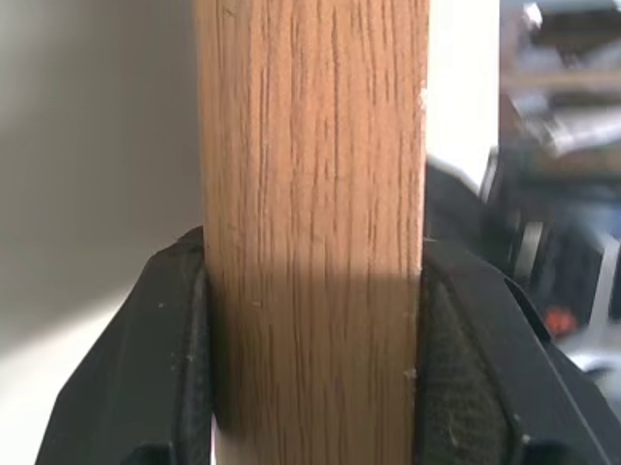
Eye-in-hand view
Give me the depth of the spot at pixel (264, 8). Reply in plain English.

7.1 cm.

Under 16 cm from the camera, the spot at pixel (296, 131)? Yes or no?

Yes

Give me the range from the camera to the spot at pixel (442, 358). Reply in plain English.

It's roughly 7.5 cm from the lens.

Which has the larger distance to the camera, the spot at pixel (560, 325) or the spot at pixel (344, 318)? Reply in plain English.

The spot at pixel (560, 325).

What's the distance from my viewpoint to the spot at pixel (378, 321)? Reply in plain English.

I'd estimate 7.8 cm.

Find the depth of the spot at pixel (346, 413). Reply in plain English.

It's about 8.1 cm away.

